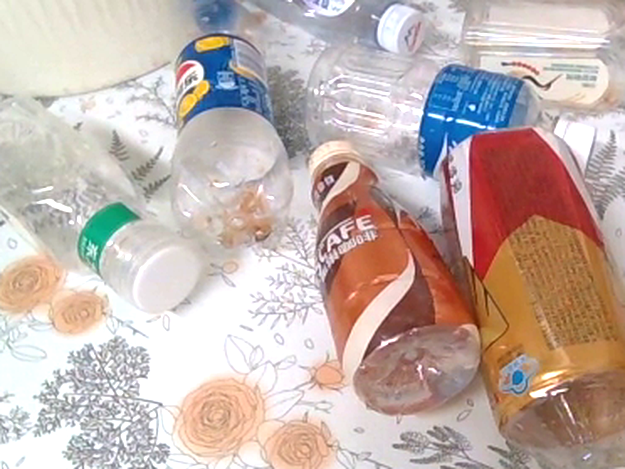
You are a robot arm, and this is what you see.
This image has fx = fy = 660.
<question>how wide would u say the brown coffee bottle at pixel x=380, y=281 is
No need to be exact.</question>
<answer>5 centimetres.</answer>
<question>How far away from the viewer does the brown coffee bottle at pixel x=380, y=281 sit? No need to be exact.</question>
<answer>27 centimetres.</answer>
